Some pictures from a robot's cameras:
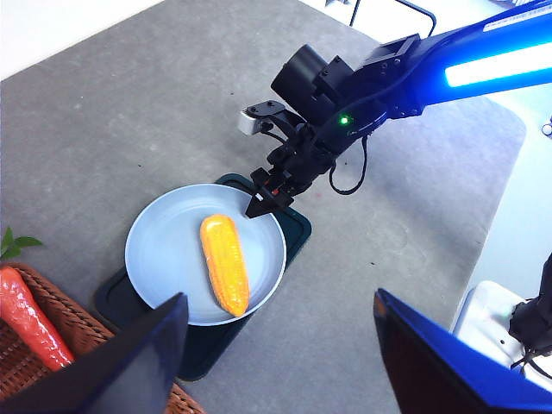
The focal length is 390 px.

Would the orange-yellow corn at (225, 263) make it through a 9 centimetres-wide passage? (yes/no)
Yes.
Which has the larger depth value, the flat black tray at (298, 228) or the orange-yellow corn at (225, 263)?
The flat black tray, it's more distant.
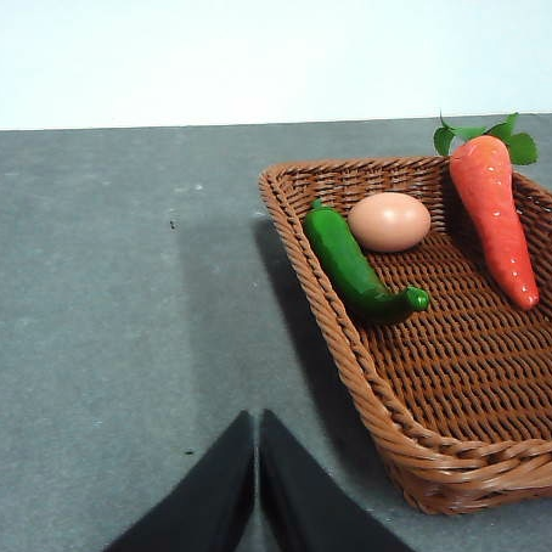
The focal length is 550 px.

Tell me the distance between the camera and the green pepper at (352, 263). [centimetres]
Depth: 34.5 centimetres.
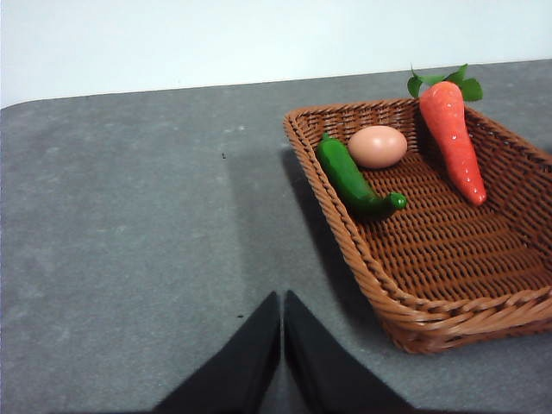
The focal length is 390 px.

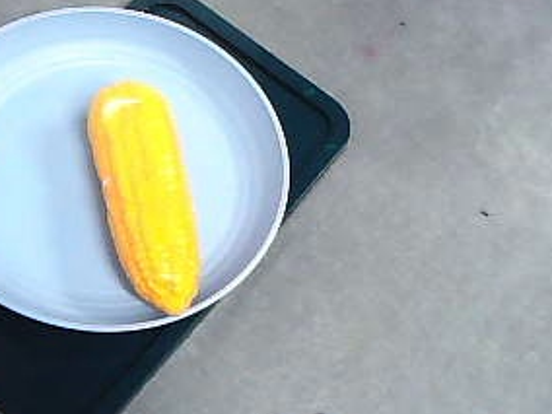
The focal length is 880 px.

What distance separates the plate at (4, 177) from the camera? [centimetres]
49.8 centimetres from the camera.
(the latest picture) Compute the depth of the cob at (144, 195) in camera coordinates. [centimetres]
Around 46.8 centimetres.
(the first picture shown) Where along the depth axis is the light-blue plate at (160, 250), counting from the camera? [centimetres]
The camera is 52.3 centimetres from the light-blue plate at (160, 250).
